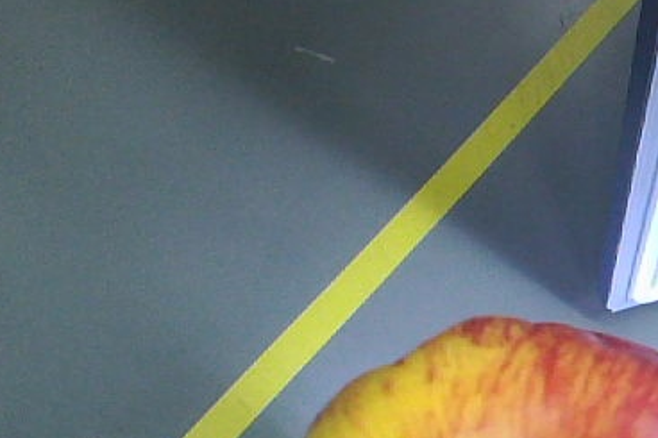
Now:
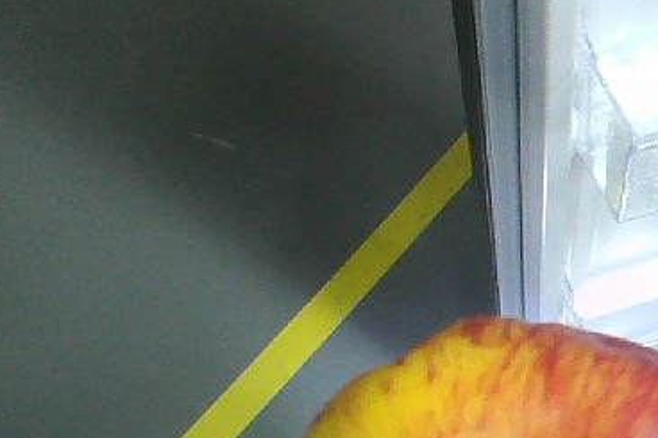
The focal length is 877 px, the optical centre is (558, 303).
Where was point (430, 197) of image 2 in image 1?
[517, 108]
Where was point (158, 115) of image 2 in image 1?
[257, 31]
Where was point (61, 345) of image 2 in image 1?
[175, 237]
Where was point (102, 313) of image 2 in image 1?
[213, 209]
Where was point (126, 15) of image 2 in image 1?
out of view
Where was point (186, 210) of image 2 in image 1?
[288, 117]
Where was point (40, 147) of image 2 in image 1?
[146, 58]
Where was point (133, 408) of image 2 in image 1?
[246, 294]
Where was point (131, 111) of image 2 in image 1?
[231, 27]
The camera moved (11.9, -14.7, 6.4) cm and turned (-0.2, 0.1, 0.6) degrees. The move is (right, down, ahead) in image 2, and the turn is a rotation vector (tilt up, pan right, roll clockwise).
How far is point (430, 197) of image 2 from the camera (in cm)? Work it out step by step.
Same point in image 1: (517, 108)
Lens distortion: small
With the camera's turn undone = (517, 108) rotated by (0.2, -0.1, -0.6) degrees = (513, 105)
Parallax in y = 105 - 197 = -92 px
Pixels from centre = 105 - 303 = -198 px
Depth = (focal length * move down - pixels from centre * move ahead) / parallax = (877 * (-14.7) - (-198) * 6.4) / (-92) = (-12891.9 - (-1267.2)) / (-92) = -11624.7 / (-92) = 126.4 cm
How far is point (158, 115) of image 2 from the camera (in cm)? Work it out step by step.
Same point in image 1: (257, 31)
Lens distortion: small
With the camera's turn undone = (257, 31) rotated by (0.2, -0.1, -0.6) degrees = (252, 31)
Parallax in x = 252 - 158 = 94 px
Pixels from centre = 252 - 558 = -306 px
Depth = (focal length * move right - pixels from centre * move ahead) / parallax = (877 * 11.9 - (-306) * 6.4) / 94 = (10436.3 - (-1958.4)) / 94 = 12394.7 / 94 = 131.9 cm
